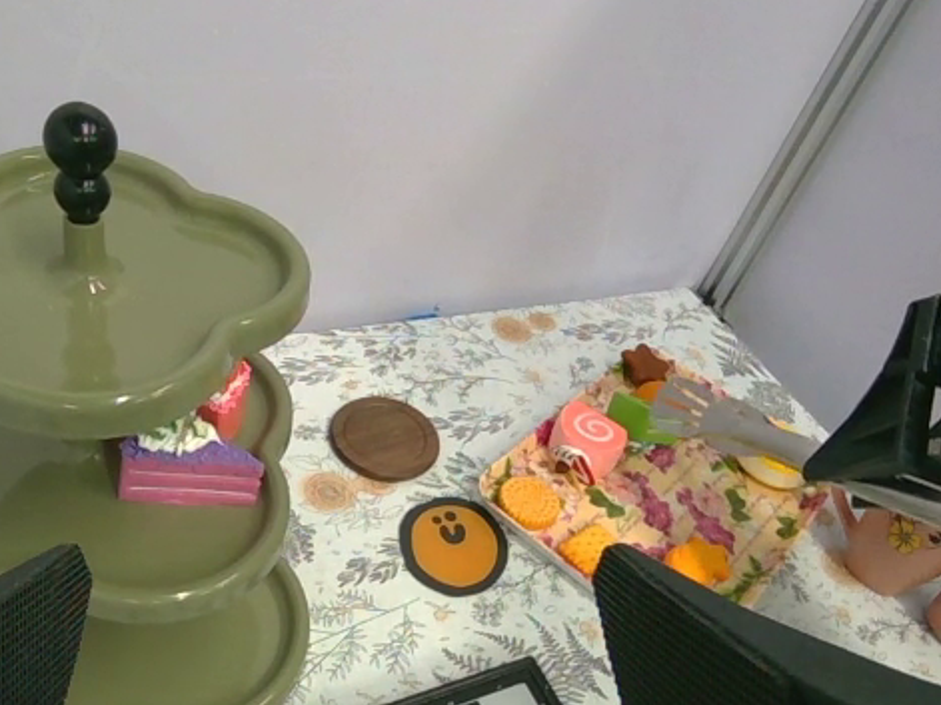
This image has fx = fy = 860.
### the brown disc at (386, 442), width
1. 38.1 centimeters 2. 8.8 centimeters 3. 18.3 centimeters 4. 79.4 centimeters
2

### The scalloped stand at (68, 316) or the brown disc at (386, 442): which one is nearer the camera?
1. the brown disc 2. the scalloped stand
2

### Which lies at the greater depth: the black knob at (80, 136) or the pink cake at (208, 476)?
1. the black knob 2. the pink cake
2

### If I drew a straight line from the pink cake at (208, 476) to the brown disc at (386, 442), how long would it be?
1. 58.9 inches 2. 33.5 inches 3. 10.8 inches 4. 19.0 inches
3

